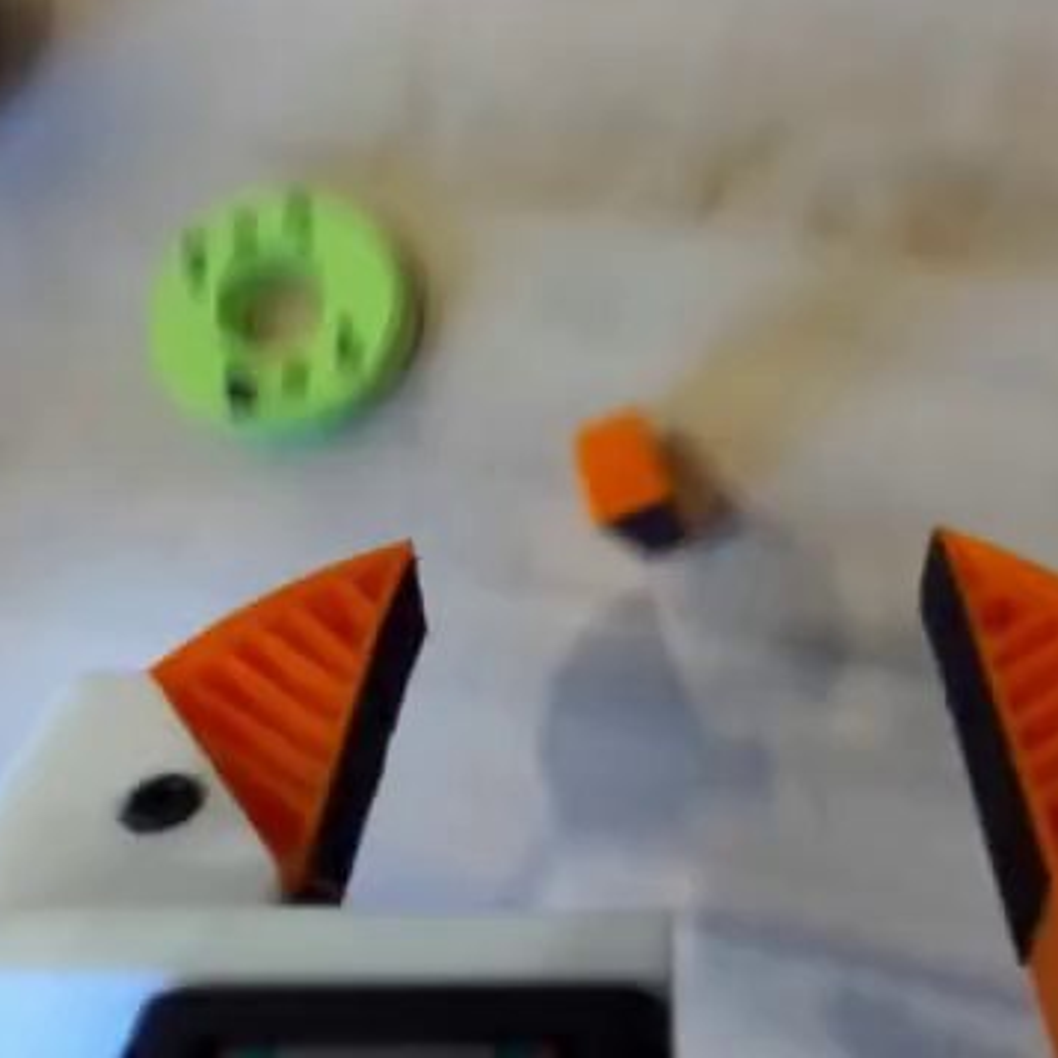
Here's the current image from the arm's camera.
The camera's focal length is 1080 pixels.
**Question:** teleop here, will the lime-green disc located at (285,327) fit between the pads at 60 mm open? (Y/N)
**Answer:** N.

